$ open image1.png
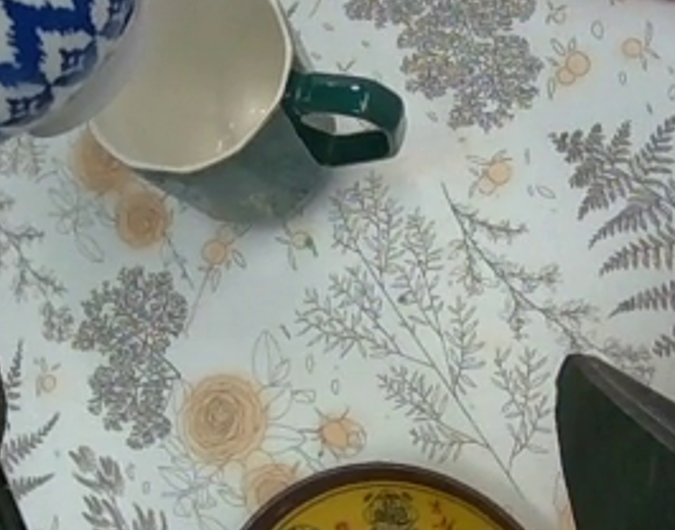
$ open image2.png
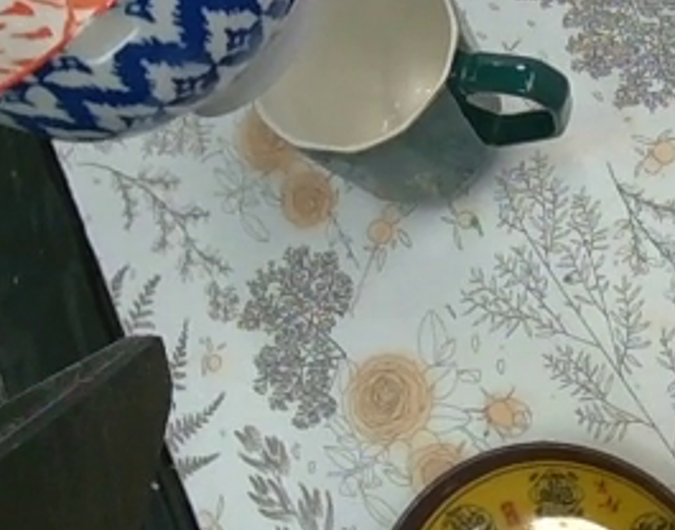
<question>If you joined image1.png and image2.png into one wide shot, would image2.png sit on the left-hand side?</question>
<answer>yes</answer>
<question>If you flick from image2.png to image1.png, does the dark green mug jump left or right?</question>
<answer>left</answer>
